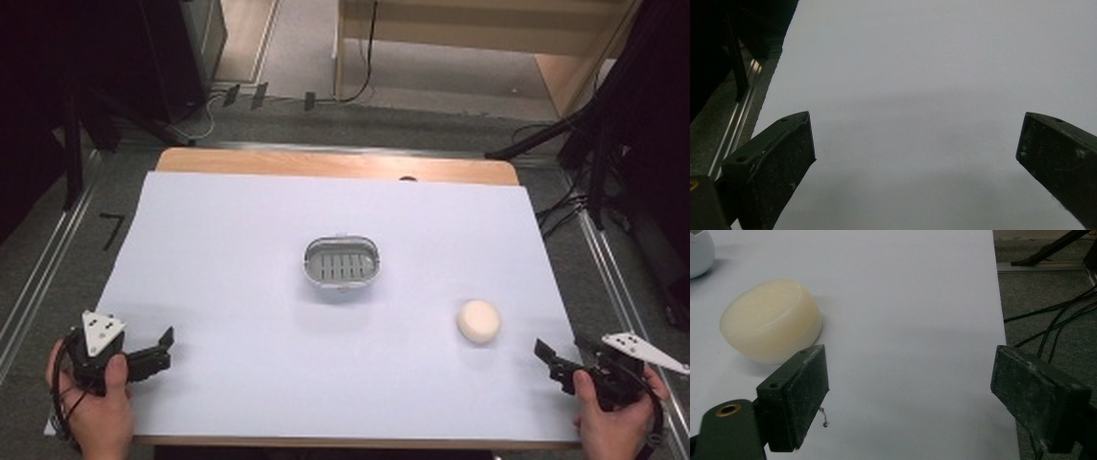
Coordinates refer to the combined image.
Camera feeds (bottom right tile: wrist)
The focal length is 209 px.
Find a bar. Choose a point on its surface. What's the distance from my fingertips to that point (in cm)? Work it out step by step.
Where the fingertips would meet: at (909, 357), depth ≈ 11.2 cm
Bar: at (771, 320), depth ≈ 13.3 cm
Forward = object depth - fingertip depth = 13.3 - 11.2 = 2.1 cm
Right of the fingertips ≈ -8.7 cm
Down from the fingertips ≈ -2.2 cm
Distance = √(forward² + right² + down²) = √(2.1² + (-8.7)² + (-2.2)²) = 9.2 cm
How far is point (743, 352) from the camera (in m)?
0.136
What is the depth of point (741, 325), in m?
0.134
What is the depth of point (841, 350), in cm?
15.4
